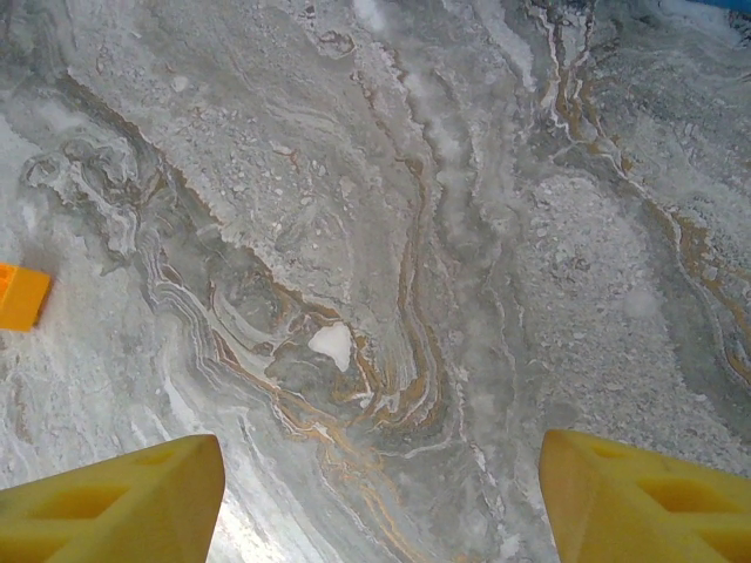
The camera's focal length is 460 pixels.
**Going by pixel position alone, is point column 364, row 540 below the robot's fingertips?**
yes

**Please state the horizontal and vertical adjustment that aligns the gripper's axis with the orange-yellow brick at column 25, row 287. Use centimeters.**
left: 18.1 centimeters / down: 3.0 centimeters

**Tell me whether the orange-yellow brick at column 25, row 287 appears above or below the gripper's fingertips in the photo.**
above

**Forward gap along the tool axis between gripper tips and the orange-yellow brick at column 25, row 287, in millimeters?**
140 millimeters

